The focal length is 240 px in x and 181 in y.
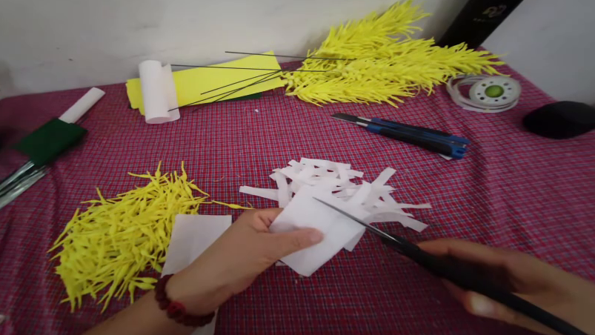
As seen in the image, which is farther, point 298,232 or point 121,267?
point 121,267

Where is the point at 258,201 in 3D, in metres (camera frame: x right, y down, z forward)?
(-0.052, 0.057, 0.311)

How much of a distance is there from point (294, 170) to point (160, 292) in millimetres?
209

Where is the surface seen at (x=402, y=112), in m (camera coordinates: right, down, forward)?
(0.161, -0.116, 0.388)

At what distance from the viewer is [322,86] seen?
1.209 feet

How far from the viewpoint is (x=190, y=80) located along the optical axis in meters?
0.37

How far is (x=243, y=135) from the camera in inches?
14.14

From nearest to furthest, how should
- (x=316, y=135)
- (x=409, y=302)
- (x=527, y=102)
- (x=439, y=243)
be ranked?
(x=439, y=243), (x=409, y=302), (x=316, y=135), (x=527, y=102)

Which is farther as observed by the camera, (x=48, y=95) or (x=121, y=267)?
(x=48, y=95)

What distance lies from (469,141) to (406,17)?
26.3 centimetres

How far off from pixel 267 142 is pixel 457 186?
0.25 metres

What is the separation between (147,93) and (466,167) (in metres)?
0.50

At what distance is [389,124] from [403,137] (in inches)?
1.19

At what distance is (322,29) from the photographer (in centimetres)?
39.3

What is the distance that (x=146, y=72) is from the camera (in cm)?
35.5

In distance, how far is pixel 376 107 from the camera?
15.43 inches

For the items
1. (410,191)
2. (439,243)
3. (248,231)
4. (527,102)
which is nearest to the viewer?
(248,231)

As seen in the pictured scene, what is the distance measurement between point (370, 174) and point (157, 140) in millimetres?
330

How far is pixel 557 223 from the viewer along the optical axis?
0.33 meters

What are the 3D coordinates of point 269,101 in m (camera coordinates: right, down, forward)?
(-0.049, -0.151, 0.391)

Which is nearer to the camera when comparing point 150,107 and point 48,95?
point 150,107

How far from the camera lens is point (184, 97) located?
36.0 centimetres

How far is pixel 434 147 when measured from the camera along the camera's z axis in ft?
1.16
